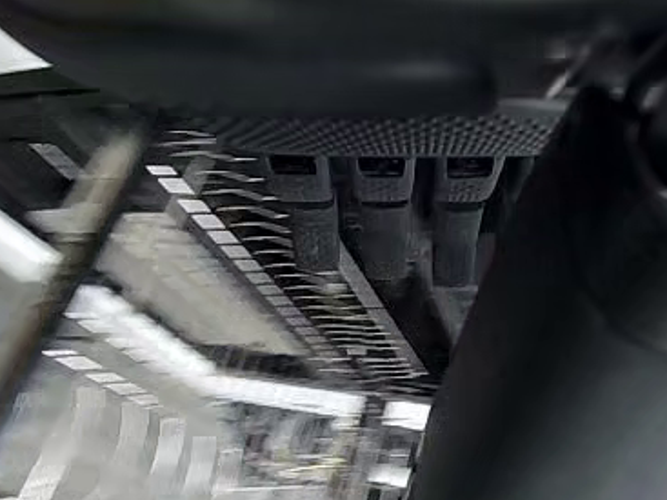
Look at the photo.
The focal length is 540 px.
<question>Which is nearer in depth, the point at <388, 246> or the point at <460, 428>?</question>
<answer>point at <460, 428></answer>
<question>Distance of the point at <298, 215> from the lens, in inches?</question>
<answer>5.6</answer>
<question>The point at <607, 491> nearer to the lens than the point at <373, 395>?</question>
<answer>yep</answer>
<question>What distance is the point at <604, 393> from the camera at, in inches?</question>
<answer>1.6</answer>
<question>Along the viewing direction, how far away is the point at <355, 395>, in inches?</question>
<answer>30.7</answer>
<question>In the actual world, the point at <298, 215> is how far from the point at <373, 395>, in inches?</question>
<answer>26.5</answer>
